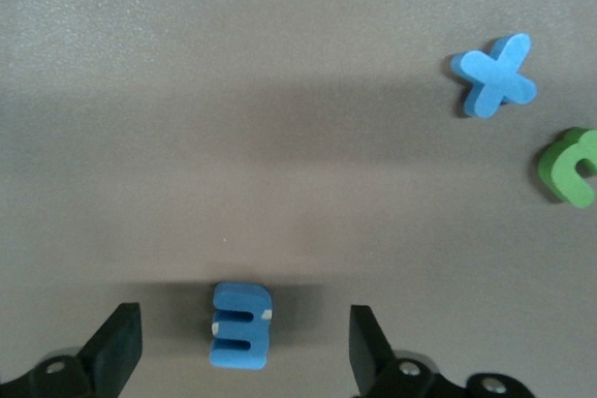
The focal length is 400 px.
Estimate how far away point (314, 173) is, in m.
0.15
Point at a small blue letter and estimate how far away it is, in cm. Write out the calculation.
Location: (242, 325)
Edges: (238, 368), (244, 283)
Size in the image = sqrt((244 - 238)**2 + (368 - 283)**2) = 85 px
True size ~ 3.7 cm
Distance from the camera = focal length * true size / size in the image = 400 * 3.7 / 85 = 17.4 cm
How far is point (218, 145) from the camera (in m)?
0.15
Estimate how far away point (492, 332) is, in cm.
17.3
